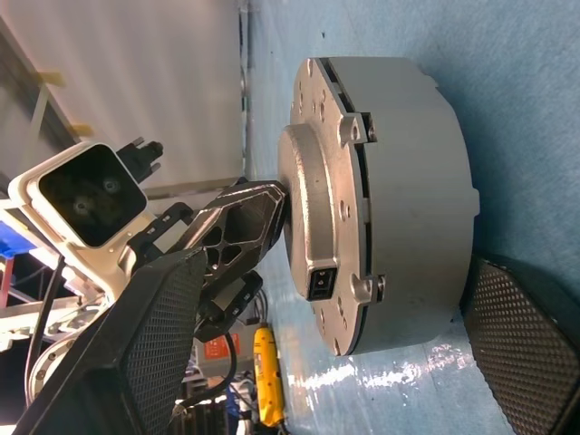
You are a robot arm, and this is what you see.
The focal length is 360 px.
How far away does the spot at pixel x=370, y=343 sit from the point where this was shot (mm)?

95 millimetres.

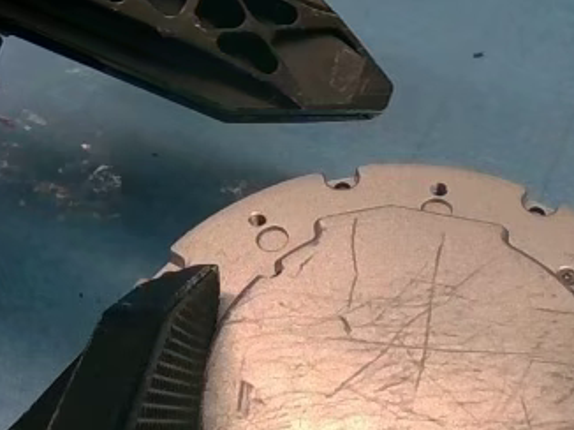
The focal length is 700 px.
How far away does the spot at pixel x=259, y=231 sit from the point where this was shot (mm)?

112 millimetres.

